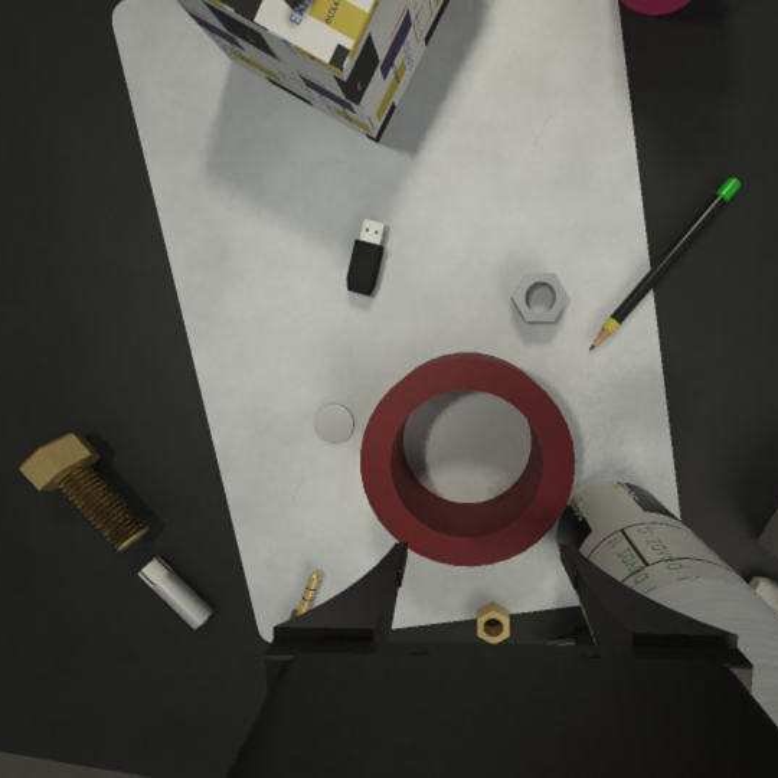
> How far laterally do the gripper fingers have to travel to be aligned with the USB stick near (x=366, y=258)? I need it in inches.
From here, 2.3in to the left.
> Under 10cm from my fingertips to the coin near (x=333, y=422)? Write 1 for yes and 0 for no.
0
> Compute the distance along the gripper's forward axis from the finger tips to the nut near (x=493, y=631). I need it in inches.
It's 4.8in.
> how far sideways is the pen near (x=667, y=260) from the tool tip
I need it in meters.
0.104m to the right to line up with the pen near (x=667, y=260).
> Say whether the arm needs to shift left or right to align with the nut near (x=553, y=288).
The nut near (x=553, y=288)? right.
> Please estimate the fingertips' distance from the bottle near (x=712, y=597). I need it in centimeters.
I'd put it at 7.5cm.
